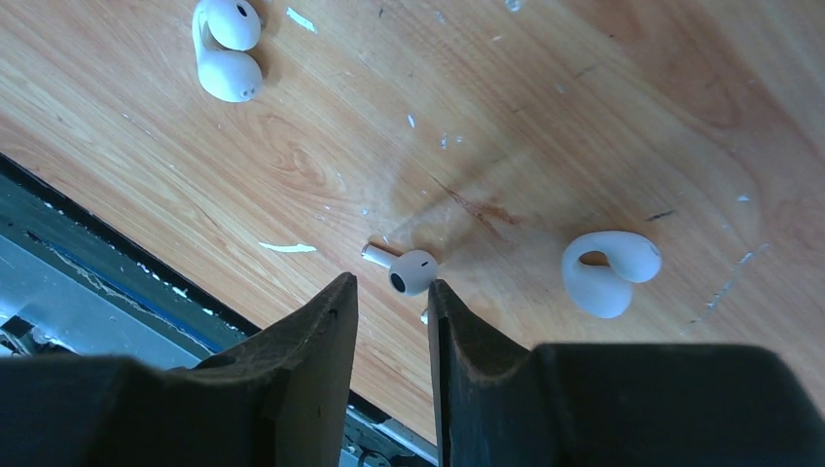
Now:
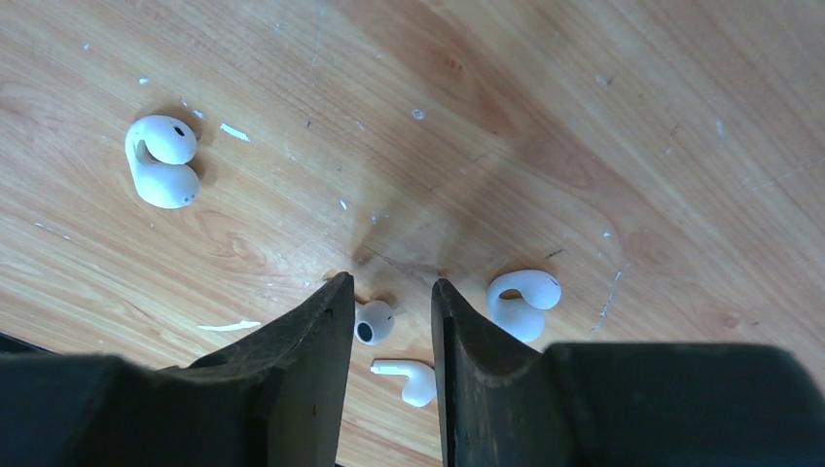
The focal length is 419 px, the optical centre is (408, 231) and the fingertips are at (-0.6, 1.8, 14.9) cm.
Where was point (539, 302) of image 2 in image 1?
[630, 272]
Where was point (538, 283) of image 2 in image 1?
[633, 249]
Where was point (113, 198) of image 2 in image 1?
[185, 93]
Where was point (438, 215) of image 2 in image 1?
[519, 146]
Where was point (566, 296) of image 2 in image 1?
[666, 273]
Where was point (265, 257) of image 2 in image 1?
[324, 175]
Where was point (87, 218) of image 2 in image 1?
[163, 113]
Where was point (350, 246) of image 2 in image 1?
[413, 173]
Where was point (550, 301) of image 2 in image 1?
[644, 273]
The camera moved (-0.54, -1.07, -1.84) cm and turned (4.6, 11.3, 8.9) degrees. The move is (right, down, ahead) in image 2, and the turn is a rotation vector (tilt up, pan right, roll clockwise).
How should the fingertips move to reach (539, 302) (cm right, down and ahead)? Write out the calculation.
In image 1: (630, 272)
Lens distortion: small
Without the rotation = (630, 272) rotated by (-4.6, -11.3, -8.9) degrees = (540, 275)
Disparity in y = 275 - 302 = -27 px
Pixels from centre = 275 - 231 = 44 px
Depth = (focal length · move down - pixels from centre · move ahead) / disparity = (419 · (-1.07) - 44 · (-1.84)) / (-27) = (-448.33 - (-80.96)) / (-27) = -367.37 / (-27) = 13.6 cm
Right of the camera = (x - centre x) · depth / focal length = (539 - 408) · 13.6 / 419 = 4.3 cm
Down from the camera = (y - centre y) · depth / focal length = (302 - 231) · 13.6 / 419 = 2.3 cm
Offset = (right, down, depth) - fingertips = (4.3, 2.3, 13.6) - (-0.6, 1.8, 14.9) = (4.9, 0.5, -1.3) cm
Between the fingers? maybe
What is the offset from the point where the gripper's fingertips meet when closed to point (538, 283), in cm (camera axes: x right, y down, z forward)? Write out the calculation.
In image 1: (633, 249)
Lens distortion: small
Without the rotation = (633, 249) rotated by (-4.6, -11.3, -8.9) degrees = (539, 254)
Disparity in y = 254 - 283 = -29 px
Pixels from centre = 254 - 231 = 23 px
Depth = (focal length · move down - pixels from centre · move ahead) / disparity = (419 · (-1.07) - 23 · (-1.84)) / (-29) = (-448.33 - (-42.32)) / (-29) = -406.01 / (-29) = 14.0 cm
Right of the camera = (x - centre x) · depth / focal length = (538 - 408) · 14.0 / 419 = 4.3 cm
Down from the camera = (y - centre y) · depth / focal length = (283 - 231) · 14.0 / 419 = 1.7 cm
Offset = (right, down, depth) - fingertips = (4.3, 1.7, 14.0) - (-0.6, 1.8, 14.9) = (4.9, -0.1, -0.9) cm
Between the fingers? maybe
